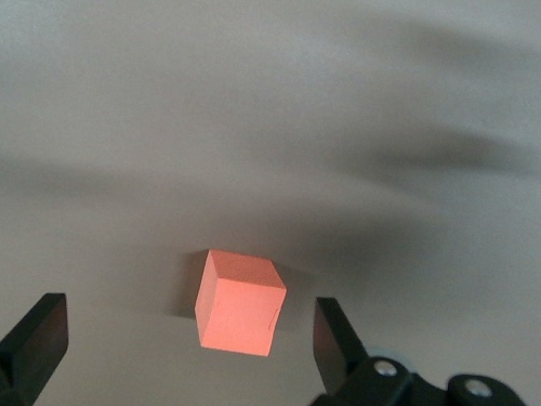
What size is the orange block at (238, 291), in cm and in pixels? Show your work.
Physical size ≈ 8.2 cm
Edge pixels: (229, 351), (245, 254)
Apparent size = √((245 - 229)² + (351 - 254)²) = 98 px
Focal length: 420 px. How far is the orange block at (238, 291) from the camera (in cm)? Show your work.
Distance = focal length × physical size / apparent size = 420 × 8.2 / 98 = 35.1 cm
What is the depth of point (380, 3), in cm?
35.8
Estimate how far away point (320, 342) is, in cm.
14.5
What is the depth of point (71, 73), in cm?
34.3
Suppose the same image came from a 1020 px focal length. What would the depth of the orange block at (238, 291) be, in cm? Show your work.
Distance = focal length × physical size / apparent size = 1020 × 8.2 / 98 = 85.3 cm
